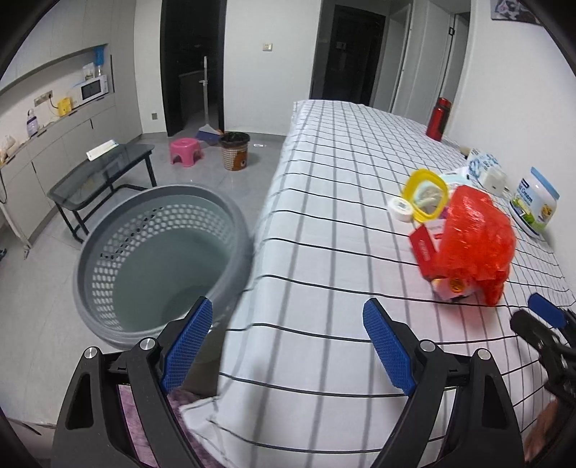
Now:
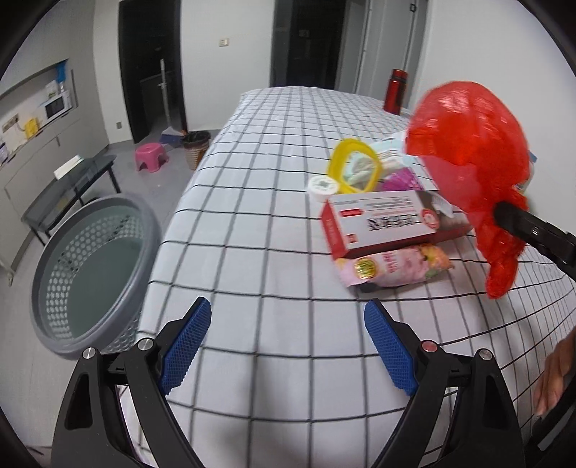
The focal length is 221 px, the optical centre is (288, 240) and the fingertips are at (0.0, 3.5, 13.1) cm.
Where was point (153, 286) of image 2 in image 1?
[268, 280]
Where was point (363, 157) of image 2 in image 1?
[431, 185]
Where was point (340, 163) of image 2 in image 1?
[412, 188]
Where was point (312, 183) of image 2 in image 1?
[393, 203]
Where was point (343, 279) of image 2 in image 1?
[438, 290]
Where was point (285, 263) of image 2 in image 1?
[384, 269]
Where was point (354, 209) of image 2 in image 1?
[440, 233]
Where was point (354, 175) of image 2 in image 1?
[421, 200]
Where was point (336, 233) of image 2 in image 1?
[430, 251]
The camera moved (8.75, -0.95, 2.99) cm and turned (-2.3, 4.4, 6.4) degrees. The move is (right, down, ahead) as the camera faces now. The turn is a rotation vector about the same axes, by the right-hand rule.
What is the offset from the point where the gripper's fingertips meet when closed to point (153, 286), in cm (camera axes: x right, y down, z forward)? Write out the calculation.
Match in image 1: (268, 280)
Lens distortion: too large to triangulate
Depth by eye ≈ 16.2 cm
Right of the camera ≈ -11.7 cm
Down from the camera ≈ 3.9 cm
From the fingertips = (right, down, depth) - fingertips = (-11.7, 3.9, 16.2) - (0.0, 3.5, 13.1) = (-11.7, 0.4, 3.1) cm
Between the fingers? no
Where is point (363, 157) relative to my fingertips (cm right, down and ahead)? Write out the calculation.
Match in image 1: (431, 185)
Lens distortion: too large to triangulate
Depth by eye ≈ 25.7 cm
Right of the camera ≈ 9.6 cm
Down from the camera ≈ -10.7 cm
From the fingertips = (right, down, depth) - fingertips = (9.6, -10.7, 25.7) - (0.0, 3.5, 13.1) = (9.6, -14.2, 12.6) cm
Between the fingers? no
